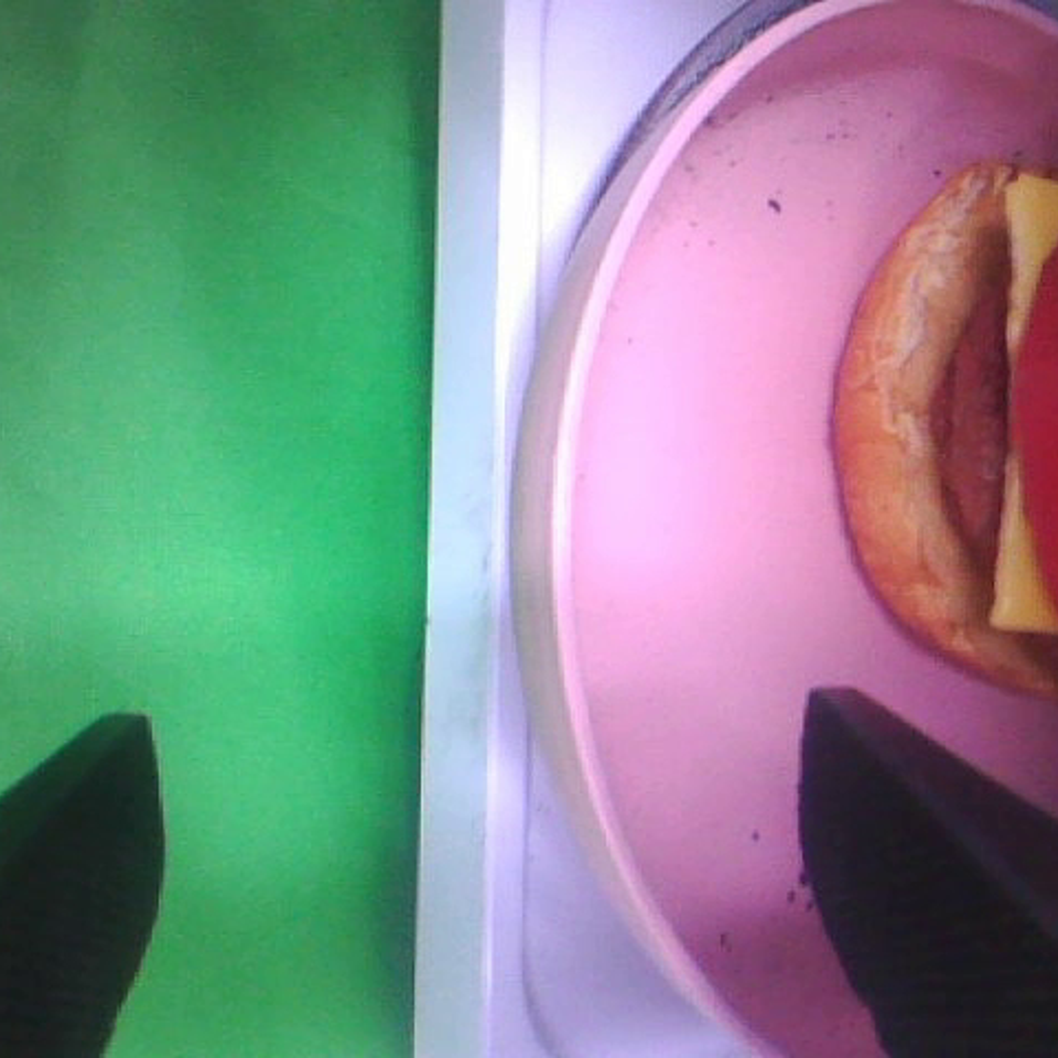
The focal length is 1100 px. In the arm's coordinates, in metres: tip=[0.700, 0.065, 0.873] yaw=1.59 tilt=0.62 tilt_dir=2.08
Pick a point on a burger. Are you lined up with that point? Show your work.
Burger: pixel (1019, 419)
Going straight down, the gripper lands at: (141, 600)
Error right in the image ~ 0.130 m
Error up in the image ~ 0.037 m
Image right, in the arm's axes = (cos(yaw), sin(yaw)) = (cos(1.59), sin(1.59)) = (-0.019, 1.000)
Image up, in the arm's axes = (-sin(yaw), cos(yaw)) = (-1.000, -0.019)
Move = error right * image right + error up * image up = 0.130 * (-0.019, 1.000) + 0.037 * (-1.000, -0.019) = (-0.039, 0.129) m
Target = tip + move = (0.700, 0.065) + (-0.039, 0.129) = (0.661, 0.194) m
Length of the move = sqrt((-0.039)**2 + 0.129**2) = 0.135 m
Lined up (within 0.02 m)? 0.135 >= 0.02, so no
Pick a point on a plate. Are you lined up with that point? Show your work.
Plate: pixel (713, 574)
Going straight down, the gripper lands at: (141, 600)
Error right in the image ~ 0.096 m
Error up in the image ~ 0.005 m
Image right, in the arm's axes = (cos(yaw), sin(yaw)) = (cos(1.59), sin(1.59)) = (-0.019, 1.000)
Image up, in the arm's axes = (-sin(yaw), cos(yaw)) = (-1.000, -0.019)
Move = error right * image right + error up * image up = 0.096 * (-0.019, 1.000) + 0.005 * (-1.000, -0.019) = (-0.007, 0.096) m
Target = tip + move = (0.700, 0.065) + (-0.007, 0.096) = (0.693, 0.161) m
Length of the move = sqrt((-0.007)**2 + 0.096**2) = 0.096 m
Lined up (within 0.02 m)? 0.096 >= 0.02, so no
